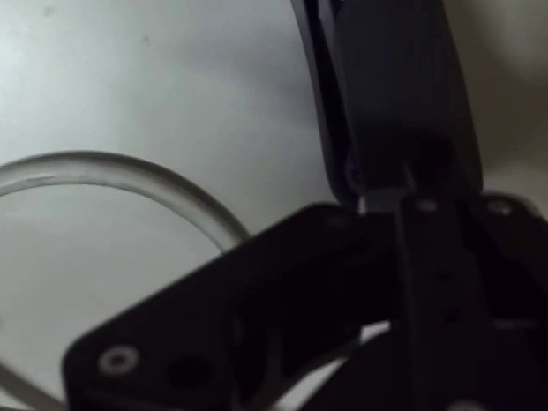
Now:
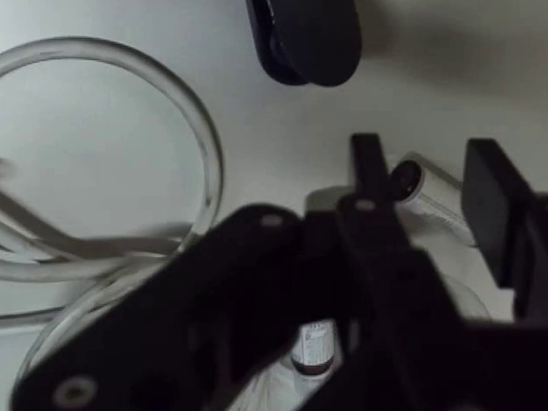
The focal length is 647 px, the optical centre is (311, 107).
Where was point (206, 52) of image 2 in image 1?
[257, 167]
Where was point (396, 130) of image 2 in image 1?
hidden
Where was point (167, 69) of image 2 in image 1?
[203, 191]
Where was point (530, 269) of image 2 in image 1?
on the gripper
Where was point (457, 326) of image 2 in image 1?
on the gripper
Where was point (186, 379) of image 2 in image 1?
on the gripper
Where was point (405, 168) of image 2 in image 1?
hidden
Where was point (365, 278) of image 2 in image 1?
on the gripper
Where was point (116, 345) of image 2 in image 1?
on the gripper
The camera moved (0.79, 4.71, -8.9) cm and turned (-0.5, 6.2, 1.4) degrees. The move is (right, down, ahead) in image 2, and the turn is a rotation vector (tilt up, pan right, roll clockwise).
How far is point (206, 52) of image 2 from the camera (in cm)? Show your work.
Match in image 1: (257, 167)
Lens distortion: small
Corrected for the turn = (257, 167) rotated by (0.5, -6.2, -1.4) degrees = (187, 164)
Disparity in y = 164 - 52 = 112 px
Pixels from centre = 164 - 107 = 57 px
Depth = (focal length × move down - pixels from centre × move ahead) / disparity = (647 × 4.71 - 57 × (-8.9)) / 112 = (3047.37 - (-507.3)) / 112 = 3554.67 / 112 = 31.7 cm
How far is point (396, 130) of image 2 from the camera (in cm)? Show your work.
Match in image 1: hidden, so can't triangulate
Depth by eye ≈ 35.8 cm
